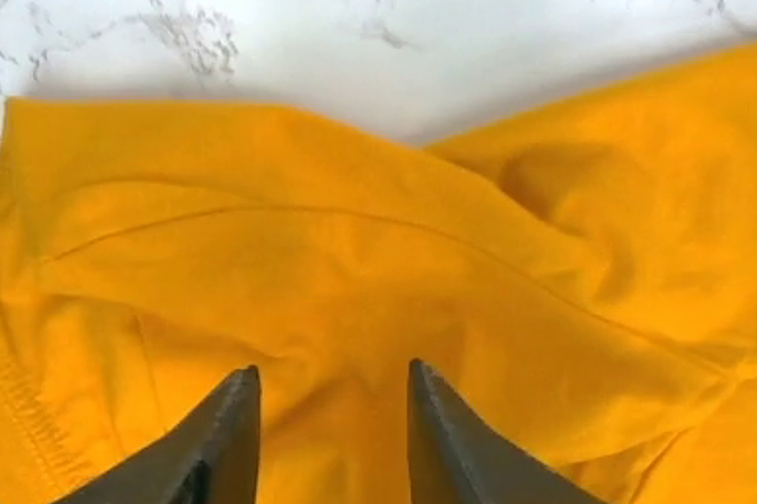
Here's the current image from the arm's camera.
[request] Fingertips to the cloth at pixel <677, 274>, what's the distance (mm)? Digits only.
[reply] 128
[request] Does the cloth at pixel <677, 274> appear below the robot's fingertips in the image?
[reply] no
